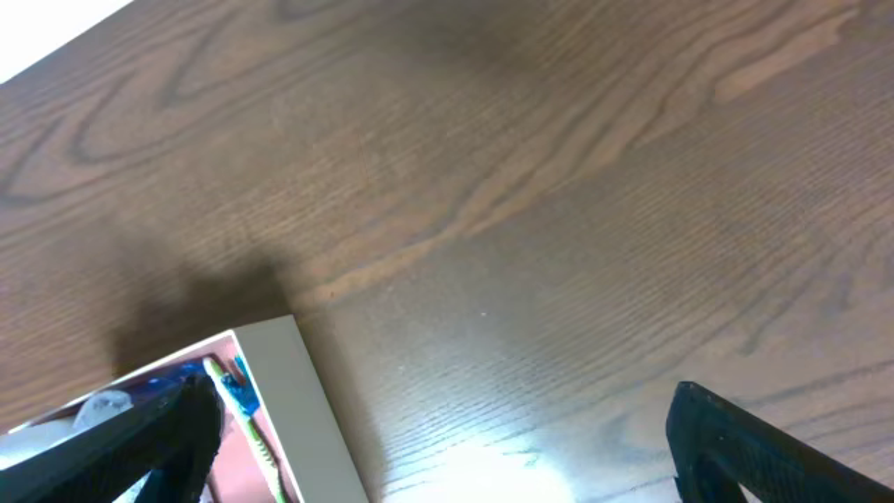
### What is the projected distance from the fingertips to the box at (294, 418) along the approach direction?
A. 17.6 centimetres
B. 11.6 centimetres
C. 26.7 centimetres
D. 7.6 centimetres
A. 17.6 centimetres

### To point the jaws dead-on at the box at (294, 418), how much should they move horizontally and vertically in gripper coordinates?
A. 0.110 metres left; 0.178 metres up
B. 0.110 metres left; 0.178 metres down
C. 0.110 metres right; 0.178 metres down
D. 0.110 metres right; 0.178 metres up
B. 0.110 metres left; 0.178 metres down

